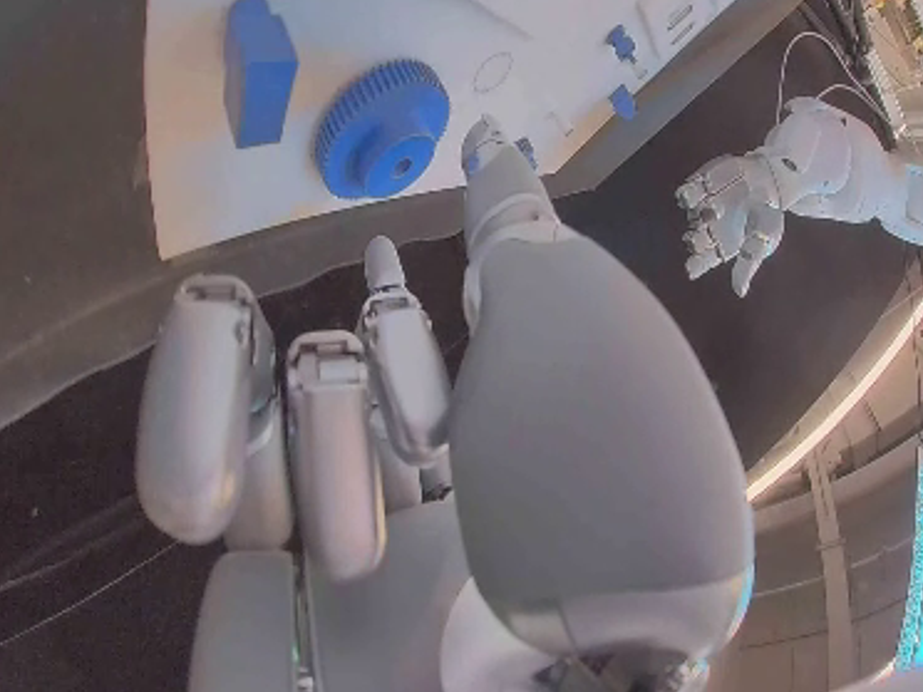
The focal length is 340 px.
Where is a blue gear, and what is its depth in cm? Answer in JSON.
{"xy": [383, 127], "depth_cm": 11.8}
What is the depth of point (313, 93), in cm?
10.1
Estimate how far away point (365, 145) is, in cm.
11.9
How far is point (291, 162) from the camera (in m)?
0.123
